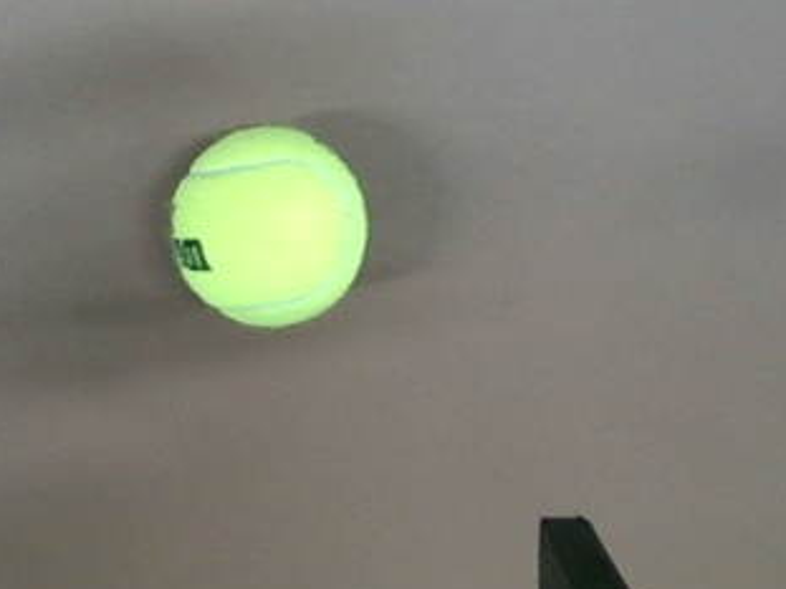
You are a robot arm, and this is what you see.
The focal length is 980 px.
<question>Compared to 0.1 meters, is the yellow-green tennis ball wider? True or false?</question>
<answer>False.</answer>
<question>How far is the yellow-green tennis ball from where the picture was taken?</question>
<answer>Close to 0.31 meters.</answer>
